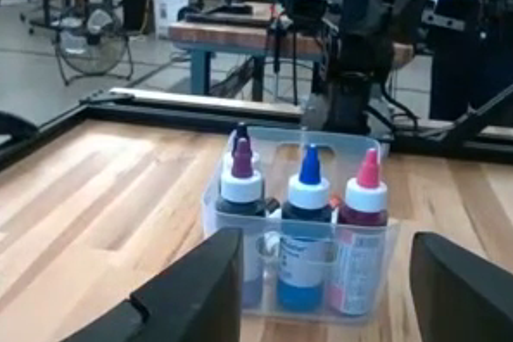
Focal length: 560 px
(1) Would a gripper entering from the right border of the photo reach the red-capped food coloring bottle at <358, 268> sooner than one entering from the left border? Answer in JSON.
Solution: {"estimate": "yes"}
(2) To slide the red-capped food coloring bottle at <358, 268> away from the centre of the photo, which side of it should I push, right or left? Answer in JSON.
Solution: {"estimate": "left"}
